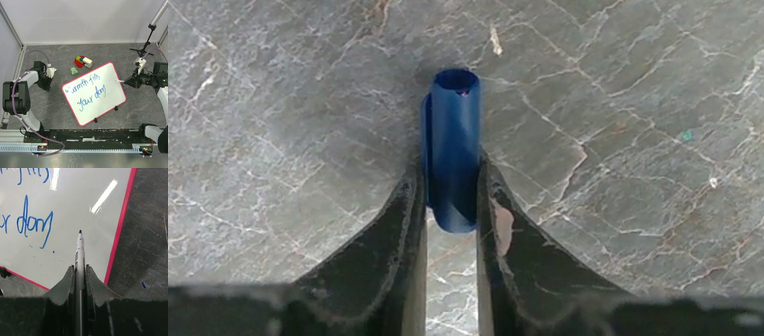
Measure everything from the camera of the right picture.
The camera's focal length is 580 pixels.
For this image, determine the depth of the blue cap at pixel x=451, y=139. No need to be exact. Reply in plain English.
Relative to the camera, the blue cap at pixel x=451, y=139 sits at a depth of 13 centimetres.
